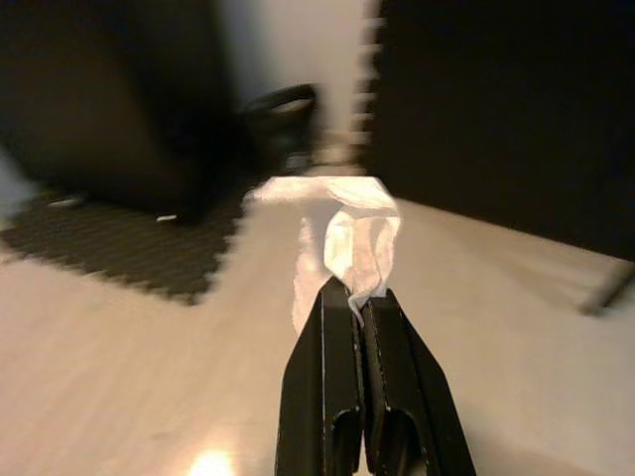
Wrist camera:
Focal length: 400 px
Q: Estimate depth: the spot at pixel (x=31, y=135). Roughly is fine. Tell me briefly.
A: About 84 cm from the camera.
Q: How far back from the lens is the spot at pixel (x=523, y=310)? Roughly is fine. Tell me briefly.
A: Roughly 84 cm from the viewpoint.
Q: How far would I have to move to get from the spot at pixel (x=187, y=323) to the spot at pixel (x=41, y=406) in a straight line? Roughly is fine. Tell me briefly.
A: Just about 30 cm.
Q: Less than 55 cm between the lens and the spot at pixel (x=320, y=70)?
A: no
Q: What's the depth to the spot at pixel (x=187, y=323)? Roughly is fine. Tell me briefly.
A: 84 cm or so.
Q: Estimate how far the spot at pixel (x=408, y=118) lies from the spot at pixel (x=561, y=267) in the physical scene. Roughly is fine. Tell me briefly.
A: ~47 cm
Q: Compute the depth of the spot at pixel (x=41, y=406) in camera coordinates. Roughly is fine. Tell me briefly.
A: Roughly 78 cm from the viewpoint.
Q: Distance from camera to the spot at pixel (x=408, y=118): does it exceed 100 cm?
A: no
